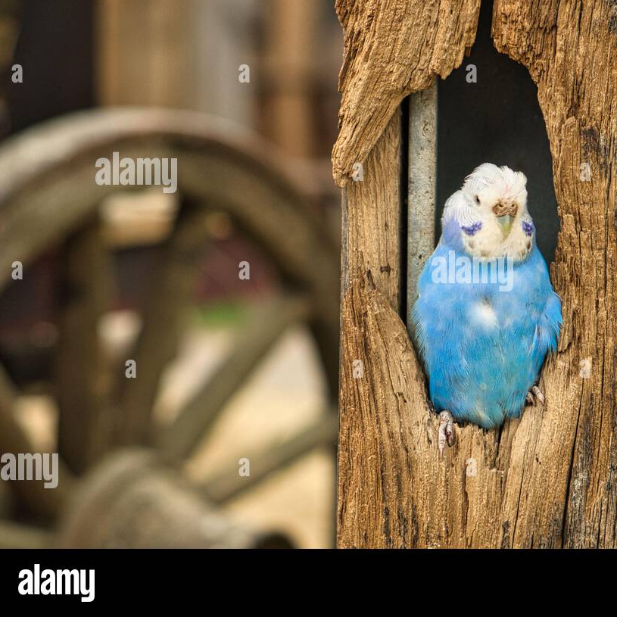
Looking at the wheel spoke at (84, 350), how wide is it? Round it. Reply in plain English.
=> Measured across, the wheel spoke at (84, 350) comes to 6 cm.
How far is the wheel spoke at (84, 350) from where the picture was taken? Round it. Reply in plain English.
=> The wheel spoke at (84, 350) lies at roughly 205 cm from the camera.
